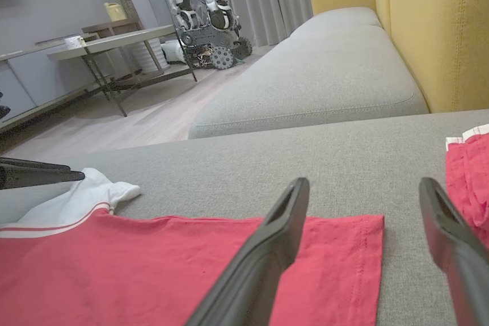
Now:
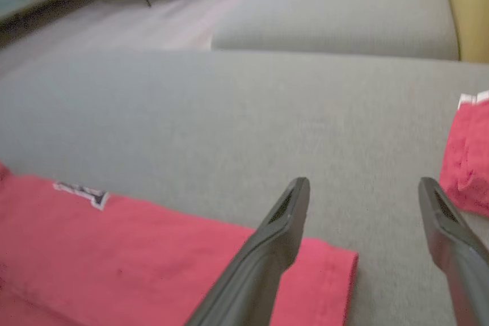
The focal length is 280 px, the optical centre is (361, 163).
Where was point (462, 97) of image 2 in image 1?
[448, 140]
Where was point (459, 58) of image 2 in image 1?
[430, 112]
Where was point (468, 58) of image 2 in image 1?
[439, 110]
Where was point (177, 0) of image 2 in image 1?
[153, 107]
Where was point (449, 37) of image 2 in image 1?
[416, 97]
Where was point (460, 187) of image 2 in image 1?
[477, 223]
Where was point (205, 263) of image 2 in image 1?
out of view
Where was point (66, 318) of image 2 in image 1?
out of view
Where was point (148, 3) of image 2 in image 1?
[124, 113]
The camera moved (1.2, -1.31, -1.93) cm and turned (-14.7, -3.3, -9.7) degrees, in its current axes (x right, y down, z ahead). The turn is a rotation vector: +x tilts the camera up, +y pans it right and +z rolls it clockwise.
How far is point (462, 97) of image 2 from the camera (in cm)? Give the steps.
Same point in image 1: (448, 140)
Lens distortion: small
With the camera's turn undone = (448, 140) rotated by (14.7, 3.3, 9.7) degrees = (480, 81)
Disparity in x = 480 - 462 = 18 px
Pixels from centre = 480 - 361 = 119 px
Depth = (focal length × move right - pixels from centre × move ahead) / disparity = (280 × 1.2 - 119 × (-1.93)) / 18 = (336 - (-229.67)) / 18 = 565.67 / 18 = 31.4 cm
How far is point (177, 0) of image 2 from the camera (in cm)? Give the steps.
Same point in image 1: (153, 107)
Lens distortion: small
With the camera's turn undone = (153, 107) rotated by (14.7, 3.3, 9.7) degrees = (176, -6)
Disparity in y = -6 - 0 = -6 px, too small to triangulate
Depth ≈ 180.2 cm
